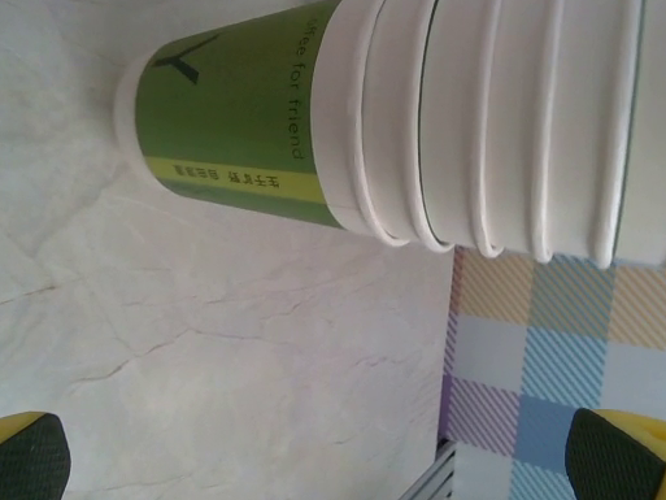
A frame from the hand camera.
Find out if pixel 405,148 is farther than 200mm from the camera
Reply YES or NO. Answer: NO
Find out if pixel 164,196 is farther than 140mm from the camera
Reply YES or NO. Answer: YES
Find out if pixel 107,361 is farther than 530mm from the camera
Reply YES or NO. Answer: NO
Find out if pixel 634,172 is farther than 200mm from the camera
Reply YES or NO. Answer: NO
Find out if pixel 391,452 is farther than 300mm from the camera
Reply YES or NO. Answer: YES
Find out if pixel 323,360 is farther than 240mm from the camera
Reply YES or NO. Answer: YES
